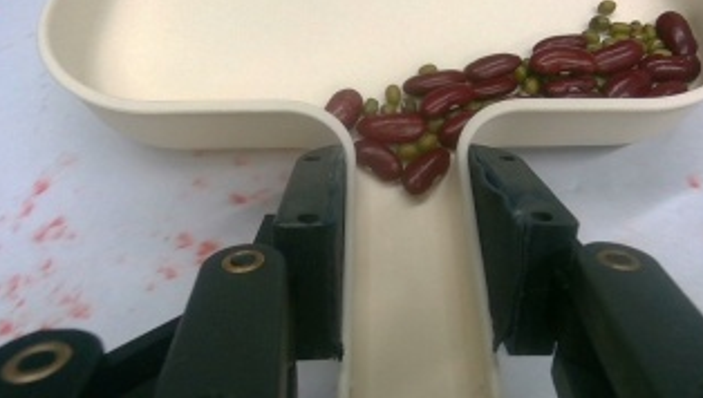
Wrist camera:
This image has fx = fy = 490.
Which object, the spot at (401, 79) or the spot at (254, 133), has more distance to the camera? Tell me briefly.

My answer is the spot at (401, 79).

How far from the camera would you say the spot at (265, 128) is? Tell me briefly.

108 mm from the camera.

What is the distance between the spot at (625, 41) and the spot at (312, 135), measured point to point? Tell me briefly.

approx 79 mm

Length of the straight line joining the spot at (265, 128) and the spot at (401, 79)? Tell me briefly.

roughly 44 mm

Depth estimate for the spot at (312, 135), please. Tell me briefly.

I'd say 108 mm.

